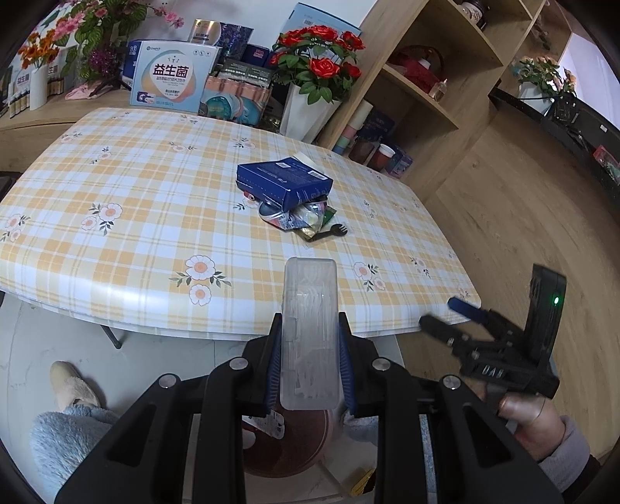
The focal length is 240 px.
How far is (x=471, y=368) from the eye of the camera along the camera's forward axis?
0.446ft

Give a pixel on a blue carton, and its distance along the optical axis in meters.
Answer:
(285, 180), 0.369 meters

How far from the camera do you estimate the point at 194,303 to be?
24.9 cm

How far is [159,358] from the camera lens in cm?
56.1

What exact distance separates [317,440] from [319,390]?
448mm

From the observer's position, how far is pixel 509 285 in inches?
23.02

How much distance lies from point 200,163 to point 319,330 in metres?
0.423

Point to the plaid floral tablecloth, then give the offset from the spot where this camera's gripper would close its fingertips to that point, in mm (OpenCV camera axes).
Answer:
[136,194], offset (-270, -134, 163)

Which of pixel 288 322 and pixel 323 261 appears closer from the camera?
pixel 288 322

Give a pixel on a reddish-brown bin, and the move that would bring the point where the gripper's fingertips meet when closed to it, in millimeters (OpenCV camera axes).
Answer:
(298, 454), offset (-21, 405, 269)

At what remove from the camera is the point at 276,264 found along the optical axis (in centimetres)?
33.6

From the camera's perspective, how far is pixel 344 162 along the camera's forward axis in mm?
724

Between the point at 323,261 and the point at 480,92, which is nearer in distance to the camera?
the point at 323,261

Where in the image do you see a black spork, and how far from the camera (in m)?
(331,232), 0.441 m

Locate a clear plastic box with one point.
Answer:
(310,349)

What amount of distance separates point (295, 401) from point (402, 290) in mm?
379

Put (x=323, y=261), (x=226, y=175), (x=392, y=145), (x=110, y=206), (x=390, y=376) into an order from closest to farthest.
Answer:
(x=390, y=376), (x=323, y=261), (x=110, y=206), (x=226, y=175), (x=392, y=145)

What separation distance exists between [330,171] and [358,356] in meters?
0.611

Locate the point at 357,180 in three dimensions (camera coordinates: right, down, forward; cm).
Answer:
(14.3, -22.5, 66.6)

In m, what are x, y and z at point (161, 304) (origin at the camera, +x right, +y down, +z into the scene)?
(-0.167, 0.053, 0.229)

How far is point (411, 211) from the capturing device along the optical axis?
0.723 m

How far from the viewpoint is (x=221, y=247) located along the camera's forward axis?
312mm
